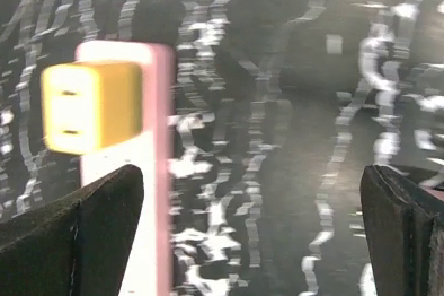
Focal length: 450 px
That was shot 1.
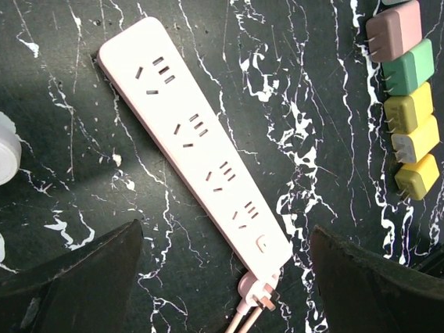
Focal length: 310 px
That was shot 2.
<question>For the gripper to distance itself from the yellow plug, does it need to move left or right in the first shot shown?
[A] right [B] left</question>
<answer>A</answer>
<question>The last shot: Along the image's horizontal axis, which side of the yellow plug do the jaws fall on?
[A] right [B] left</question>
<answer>B</answer>
